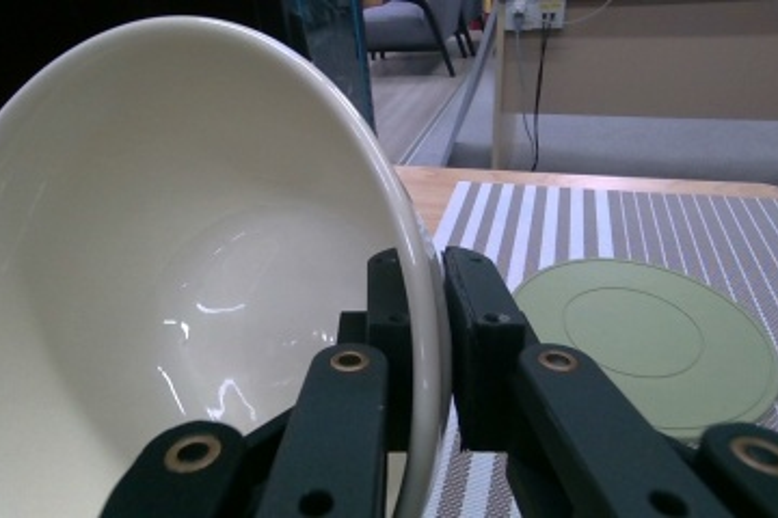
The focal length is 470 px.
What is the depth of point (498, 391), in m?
0.07
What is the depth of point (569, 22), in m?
1.38
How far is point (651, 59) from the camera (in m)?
1.38
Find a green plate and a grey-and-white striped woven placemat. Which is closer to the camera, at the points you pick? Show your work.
Green plate: at (677, 344), depth ≈ 29.4 cm
Grey-and-white striped woven placemat: at (738, 242), depth ≈ 38.0 cm
Compare the depths: 29.4 < 38.0
Answer: green plate
